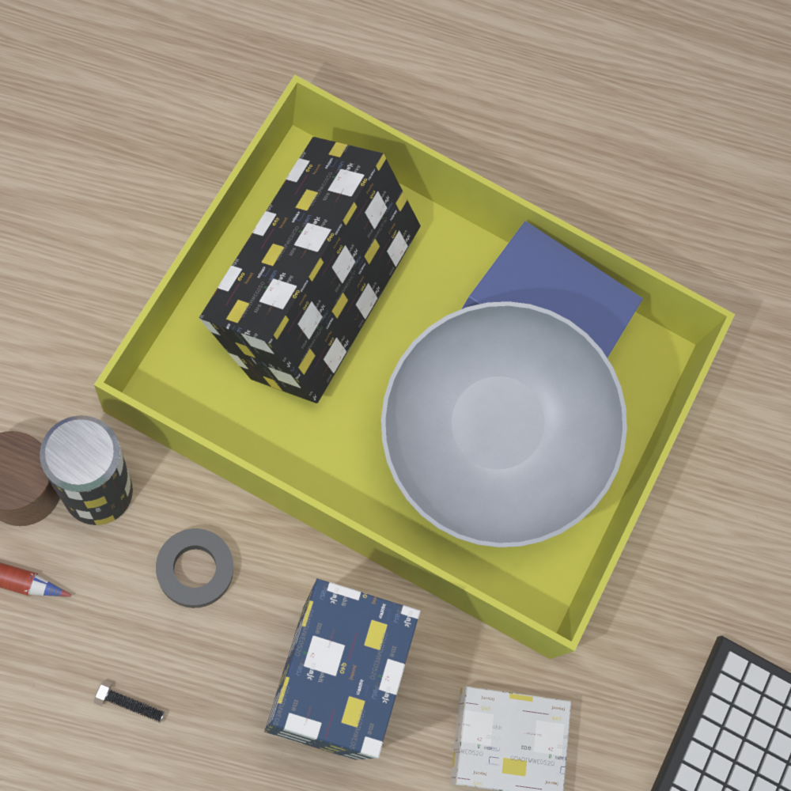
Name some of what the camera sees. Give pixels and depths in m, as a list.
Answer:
- can (87, 469): 0.867 m

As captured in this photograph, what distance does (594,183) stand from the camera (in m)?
1.12

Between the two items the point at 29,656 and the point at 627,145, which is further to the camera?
the point at 627,145

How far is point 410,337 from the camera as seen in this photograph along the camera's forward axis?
1.06 m

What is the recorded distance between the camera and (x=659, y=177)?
1135mm

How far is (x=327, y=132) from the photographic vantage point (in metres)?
1.08

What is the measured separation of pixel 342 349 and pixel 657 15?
45.4 cm

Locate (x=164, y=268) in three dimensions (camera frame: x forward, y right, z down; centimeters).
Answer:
(105.4, -18.9, -10.4)

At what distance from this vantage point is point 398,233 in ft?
3.37

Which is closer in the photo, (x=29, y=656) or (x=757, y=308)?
(x=29, y=656)

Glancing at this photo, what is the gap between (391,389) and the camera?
0.93 m

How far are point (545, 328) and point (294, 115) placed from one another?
0.30 m

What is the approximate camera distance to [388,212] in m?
1.01

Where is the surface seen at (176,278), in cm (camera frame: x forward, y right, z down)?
(99.2, -16.8, -9.0)

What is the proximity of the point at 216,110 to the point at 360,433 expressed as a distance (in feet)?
1.01

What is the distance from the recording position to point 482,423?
983 mm

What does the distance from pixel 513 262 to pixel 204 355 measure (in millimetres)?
257

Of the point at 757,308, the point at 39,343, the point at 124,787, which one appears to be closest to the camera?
the point at 124,787
